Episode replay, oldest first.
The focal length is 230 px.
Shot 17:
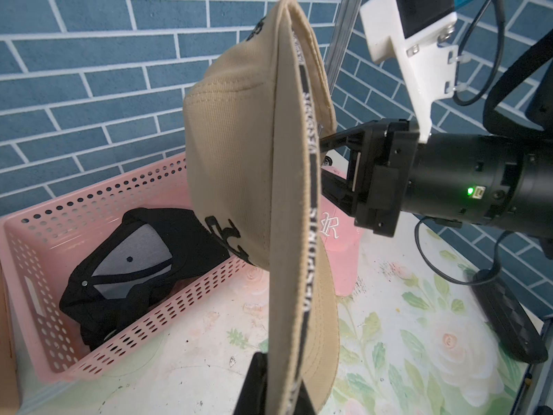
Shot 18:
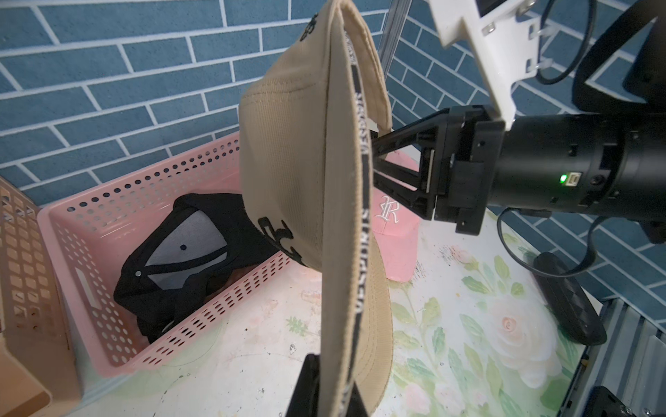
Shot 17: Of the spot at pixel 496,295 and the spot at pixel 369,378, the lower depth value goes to the spot at pixel 369,378.
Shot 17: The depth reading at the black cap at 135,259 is 38.4 centimetres.
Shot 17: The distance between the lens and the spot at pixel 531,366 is 40.7 centimetres.
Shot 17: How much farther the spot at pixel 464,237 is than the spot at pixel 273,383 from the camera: 50.8 centimetres.
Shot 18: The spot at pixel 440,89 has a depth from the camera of 58.6 centimetres.
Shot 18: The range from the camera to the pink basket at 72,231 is 32.9 centimetres.
